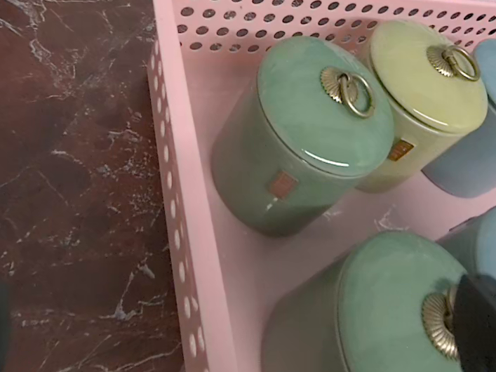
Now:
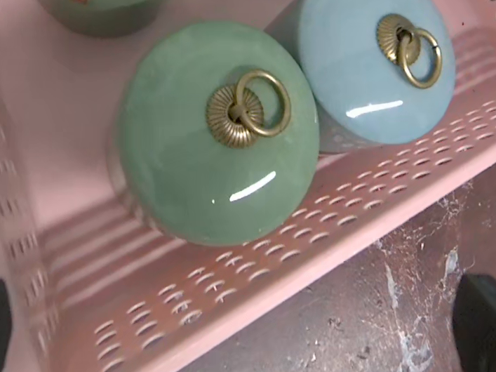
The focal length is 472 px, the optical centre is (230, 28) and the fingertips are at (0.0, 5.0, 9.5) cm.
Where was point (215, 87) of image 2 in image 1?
[426, 293]
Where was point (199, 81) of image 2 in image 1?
[413, 283]
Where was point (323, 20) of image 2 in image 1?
out of view
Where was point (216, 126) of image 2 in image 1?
[432, 333]
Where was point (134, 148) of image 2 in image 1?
[354, 340]
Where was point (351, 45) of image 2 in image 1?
out of view
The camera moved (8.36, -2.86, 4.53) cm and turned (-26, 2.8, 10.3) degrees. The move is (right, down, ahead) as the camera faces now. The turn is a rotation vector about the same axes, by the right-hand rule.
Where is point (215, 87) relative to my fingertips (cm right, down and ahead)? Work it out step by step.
Match in image 1: (426, 293)
Lens distortion: small
Corrected for the turn = (426, 293) rotated by (26, -2.8, -10.3) degrees = (399, 23)
Disparity in x = 399 - 215 = 184 px
Pixels from centre = 399 - 230 = 169 px
Depth = (focal length · move right - pixels from centre · move ahead) / disparity = (472 · 8.36 - 169 · 4.53) / 184 = (3945.92 - 765.57) / 184 = 3180.35 / 184 = 17.3 cm
Right of the camera ≈ -0.6 cm
Down from the camera ≈ 2.0 cm
From the fingertips = (right, down, depth) - fingertips = (-0.6, 2.0, 17.3) - (0.0, 5.0, 9.5) = (-0.6, -3.0, 7.8) cm
Would the fingertips close on that exact spot? no
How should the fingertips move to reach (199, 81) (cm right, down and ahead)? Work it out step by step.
Match in image 1: (413, 283)
Lens distortion: small
Corrected for the turn = (413, 283) rotated by (26, -2.8, -10.3) degrees = (388, 17)
Disparity in x = 388 - 199 = 189 px
Pixels from centre = 388 - 230 = 158 px
Depth = (focal length · move right - pixels from centre · move ahead) / disparity = (472 · 8.36 - 158 · 4.53) / 189 = (3945.92 - 715.74) / 189 = 3230.18 / 189 = 17.1 cm
Right of the camera = (x - centre x) · depth / focal length = (199 - 230) · 17.1 / 472 = -1.1 cm
Down from the camera = (y - centre y) · depth / focal length = (81 - 28) · 17.1 / 472 = 1.9 cm
From the fingertips = (right, down, depth) - fingertips = (-1.1, 1.9, 17.1) - (0.0, 5.0, 9.5) = (-1.1, -3.1, 7.6) cm
Would the fingertips close on that exact spot? no
